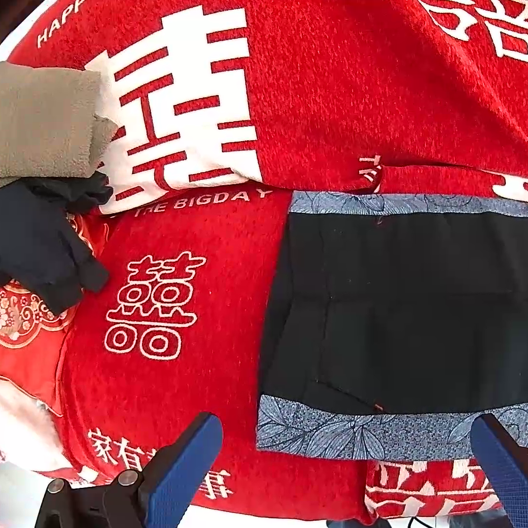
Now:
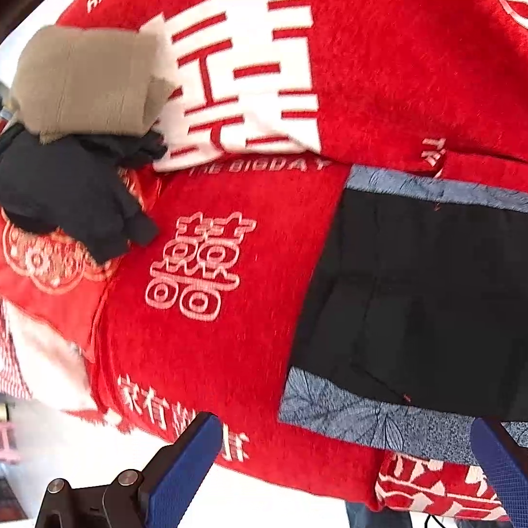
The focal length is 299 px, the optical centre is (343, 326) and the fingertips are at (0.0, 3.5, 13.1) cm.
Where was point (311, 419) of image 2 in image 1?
[289, 442]
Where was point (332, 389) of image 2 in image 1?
[305, 411]
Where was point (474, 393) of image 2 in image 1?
[444, 390]
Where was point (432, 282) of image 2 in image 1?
[384, 292]
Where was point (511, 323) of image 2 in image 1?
[467, 318]
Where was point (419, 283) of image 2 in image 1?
[371, 295]
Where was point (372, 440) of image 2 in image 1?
[353, 453]
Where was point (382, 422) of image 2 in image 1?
[359, 434]
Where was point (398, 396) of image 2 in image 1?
[370, 407]
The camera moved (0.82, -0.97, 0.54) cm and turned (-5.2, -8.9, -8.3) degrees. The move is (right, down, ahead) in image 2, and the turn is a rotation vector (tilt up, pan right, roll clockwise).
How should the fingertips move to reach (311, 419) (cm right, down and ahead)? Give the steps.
Same point in image 1: (289, 442)
Lens distortion: too large to triangulate
Depth by eye ≈ 30.5 cm
Right of the camera ≈ -3.4 cm
Down from the camera ≈ 9.8 cm
Offset = (right, down, depth) - fingertips = (-3.4, 9.8, 30.5) - (0.0, 3.5, 13.1) = (-3.4, 6.3, 17.4) cm
Is that point where the fingertips would close? no
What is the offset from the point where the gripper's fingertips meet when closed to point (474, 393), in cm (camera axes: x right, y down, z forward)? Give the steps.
Same point in image 1: (444, 390)
Lens distortion: too large to triangulate
Depth by eye ≈ 27.1 cm
Right of the camera ≈ 13.0 cm
Down from the camera ≈ 6.6 cm
Offset = (right, down, depth) - fingertips = (13.0, 6.6, 27.1) - (0.0, 3.5, 13.1) = (13.0, 3.1, 14.0) cm
Is that point where the fingertips would close? no
